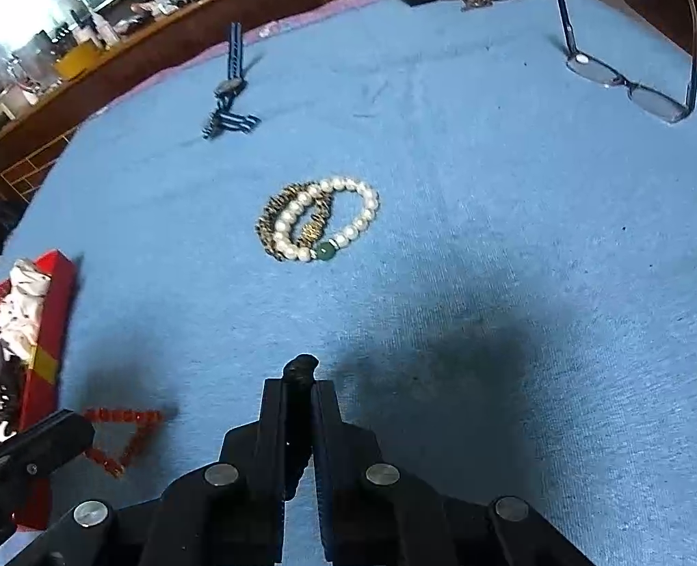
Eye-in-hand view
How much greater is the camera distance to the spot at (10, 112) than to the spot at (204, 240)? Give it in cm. 42.4 cm
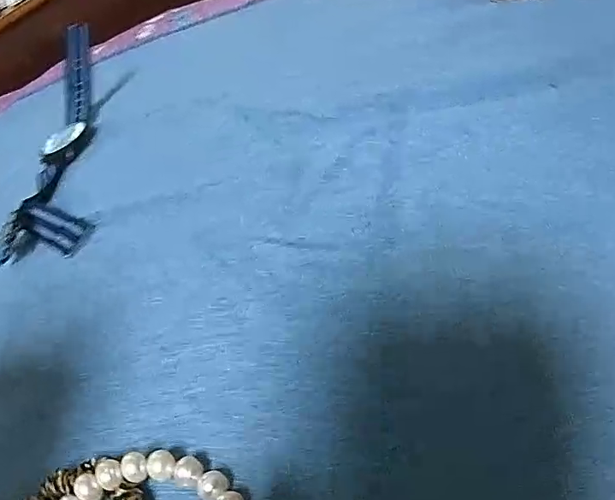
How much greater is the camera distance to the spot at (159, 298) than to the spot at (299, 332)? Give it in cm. 3.3 cm
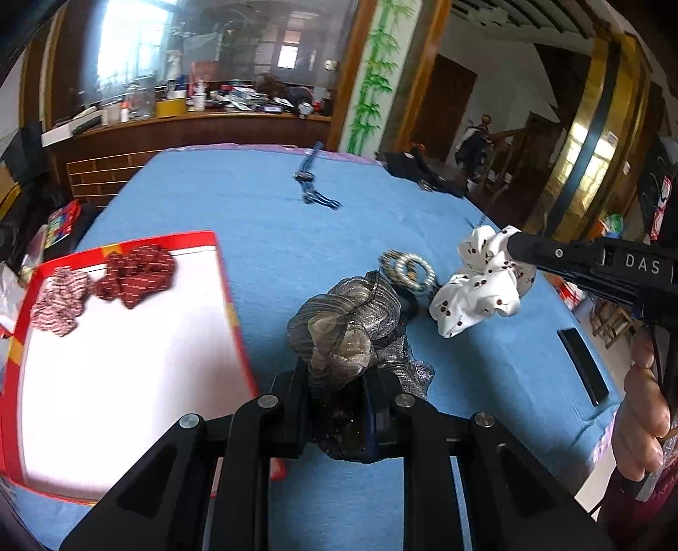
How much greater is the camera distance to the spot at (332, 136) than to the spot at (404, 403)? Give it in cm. 72.3 cm
